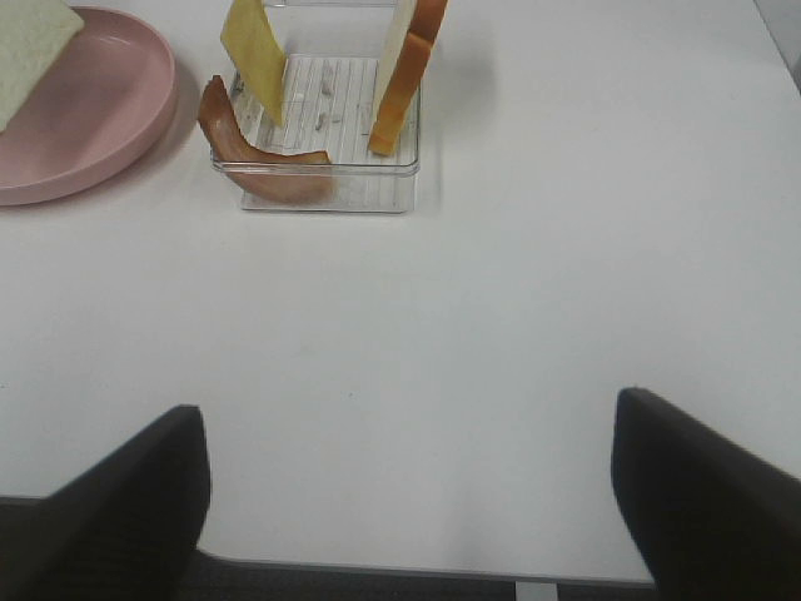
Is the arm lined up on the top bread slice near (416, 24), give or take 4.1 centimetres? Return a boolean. false
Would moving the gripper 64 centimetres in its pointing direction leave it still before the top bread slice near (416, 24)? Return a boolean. false
